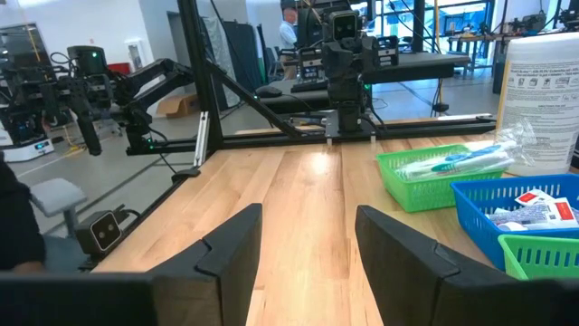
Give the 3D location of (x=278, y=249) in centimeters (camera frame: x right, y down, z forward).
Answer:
(-1.2, 10.9, 37.9)

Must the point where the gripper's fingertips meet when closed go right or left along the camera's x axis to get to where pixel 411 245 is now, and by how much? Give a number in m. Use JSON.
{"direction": "right", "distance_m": 0.020}

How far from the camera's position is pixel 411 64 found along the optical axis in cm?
102.4

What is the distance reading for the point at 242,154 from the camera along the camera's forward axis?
2.443 feet

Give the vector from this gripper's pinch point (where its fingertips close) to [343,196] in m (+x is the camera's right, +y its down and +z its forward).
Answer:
(0.083, 0.034, 0.383)

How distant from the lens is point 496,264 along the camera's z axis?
30.7cm

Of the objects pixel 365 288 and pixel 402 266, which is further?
pixel 365 288

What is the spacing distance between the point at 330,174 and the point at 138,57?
5.416 m

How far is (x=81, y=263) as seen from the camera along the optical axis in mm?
394

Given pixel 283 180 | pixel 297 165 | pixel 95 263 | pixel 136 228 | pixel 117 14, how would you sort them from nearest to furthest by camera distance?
pixel 95 263, pixel 136 228, pixel 283 180, pixel 297 165, pixel 117 14

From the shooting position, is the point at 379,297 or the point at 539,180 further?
the point at 539,180

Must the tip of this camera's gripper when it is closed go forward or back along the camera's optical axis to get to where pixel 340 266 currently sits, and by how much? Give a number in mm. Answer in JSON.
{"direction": "forward", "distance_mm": 229}

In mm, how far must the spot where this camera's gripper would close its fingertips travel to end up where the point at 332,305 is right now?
219

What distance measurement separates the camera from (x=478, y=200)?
37.3 centimetres

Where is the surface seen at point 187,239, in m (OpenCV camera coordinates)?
(-0.144, 0.108, 0.423)

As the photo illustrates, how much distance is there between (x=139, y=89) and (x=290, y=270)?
2.308 feet

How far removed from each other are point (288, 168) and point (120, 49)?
214.65 inches

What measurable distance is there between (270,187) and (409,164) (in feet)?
0.807

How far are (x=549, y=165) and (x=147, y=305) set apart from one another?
0.602 metres

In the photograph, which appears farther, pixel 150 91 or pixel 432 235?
pixel 150 91

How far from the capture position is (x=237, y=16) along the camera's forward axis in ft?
15.710

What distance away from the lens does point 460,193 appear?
0.348m

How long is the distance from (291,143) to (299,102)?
35.2cm

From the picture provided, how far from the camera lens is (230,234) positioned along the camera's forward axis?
78 mm

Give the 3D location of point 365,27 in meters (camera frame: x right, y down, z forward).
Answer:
(0.160, -0.279, 0.593)

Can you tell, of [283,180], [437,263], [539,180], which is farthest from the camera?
[283,180]

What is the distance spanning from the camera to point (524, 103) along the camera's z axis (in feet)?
1.462
